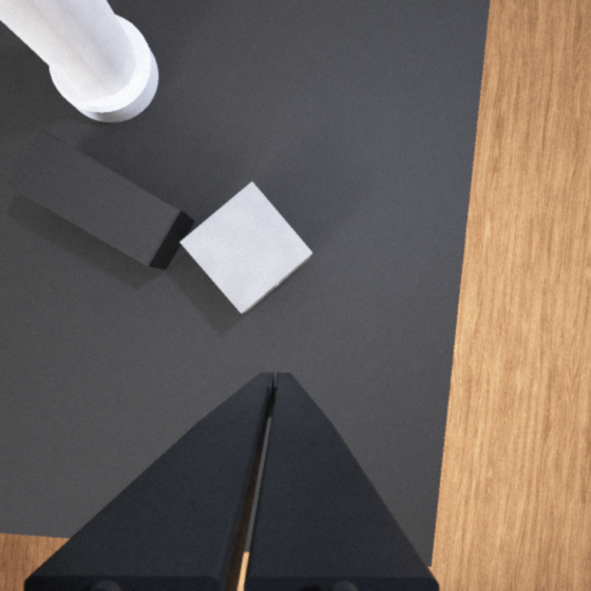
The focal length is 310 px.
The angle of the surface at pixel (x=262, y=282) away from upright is 90 degrees.
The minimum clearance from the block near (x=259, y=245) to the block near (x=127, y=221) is 1.4 centimeters.
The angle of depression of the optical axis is 88 degrees.
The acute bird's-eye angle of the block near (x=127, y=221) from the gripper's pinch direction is 30 degrees.
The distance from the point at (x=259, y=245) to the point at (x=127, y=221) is 11.1 centimeters.
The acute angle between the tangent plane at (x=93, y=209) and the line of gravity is 90 degrees.
